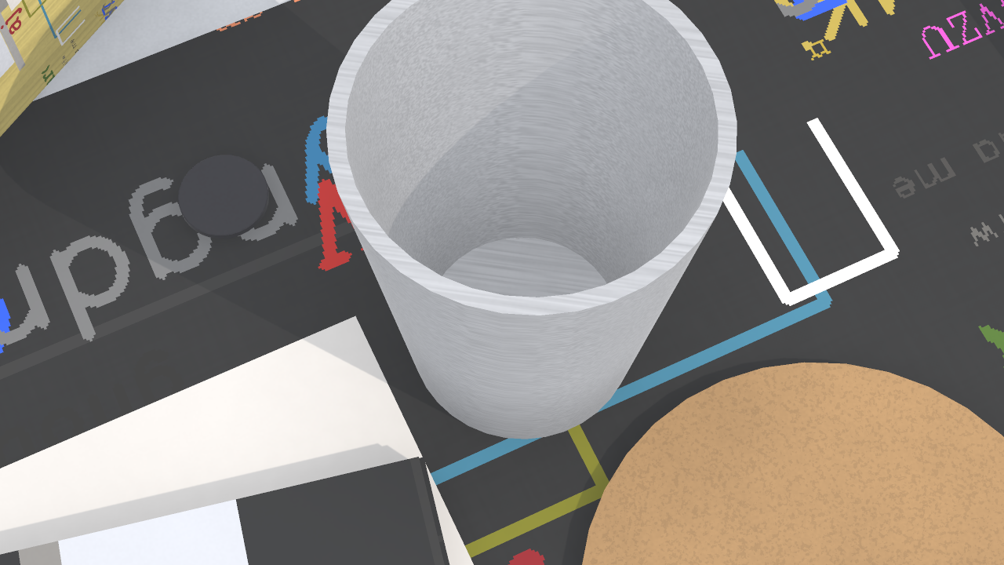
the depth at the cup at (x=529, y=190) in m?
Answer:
0.351m
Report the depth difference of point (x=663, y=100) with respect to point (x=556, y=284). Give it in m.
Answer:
-0.059m
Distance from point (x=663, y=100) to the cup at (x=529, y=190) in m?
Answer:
0.054m
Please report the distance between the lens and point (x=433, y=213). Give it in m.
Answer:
0.342m
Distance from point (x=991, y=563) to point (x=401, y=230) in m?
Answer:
0.131m
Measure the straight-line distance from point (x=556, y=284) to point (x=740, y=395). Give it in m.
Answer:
0.044m
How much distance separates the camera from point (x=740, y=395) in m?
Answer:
0.353m
